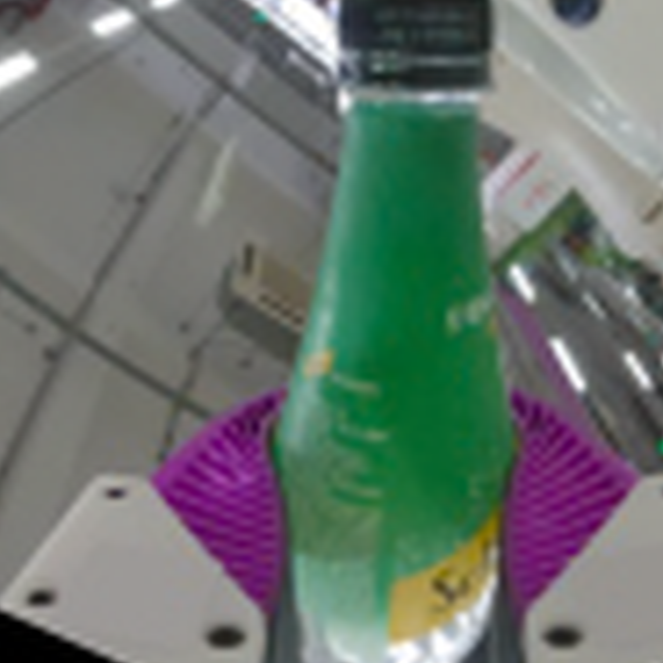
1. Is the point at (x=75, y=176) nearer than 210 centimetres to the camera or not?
no
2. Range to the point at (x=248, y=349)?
502 centimetres
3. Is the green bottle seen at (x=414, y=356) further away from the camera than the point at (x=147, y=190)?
no
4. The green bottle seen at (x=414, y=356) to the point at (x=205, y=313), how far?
491 centimetres
